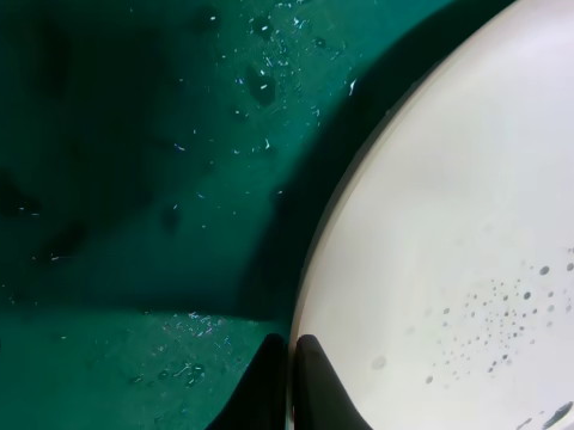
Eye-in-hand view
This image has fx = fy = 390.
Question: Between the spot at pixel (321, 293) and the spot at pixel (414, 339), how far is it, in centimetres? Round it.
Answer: Looks like 4 cm.

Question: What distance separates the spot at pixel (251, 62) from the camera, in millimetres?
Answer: Looks like 84 mm.

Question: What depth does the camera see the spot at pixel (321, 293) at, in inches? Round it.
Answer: It's 4 in away.

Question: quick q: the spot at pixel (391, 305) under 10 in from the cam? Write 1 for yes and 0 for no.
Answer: 1

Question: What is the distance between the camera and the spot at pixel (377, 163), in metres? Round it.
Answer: It's about 0.09 m away.

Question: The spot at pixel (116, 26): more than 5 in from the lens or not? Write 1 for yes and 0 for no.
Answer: 0

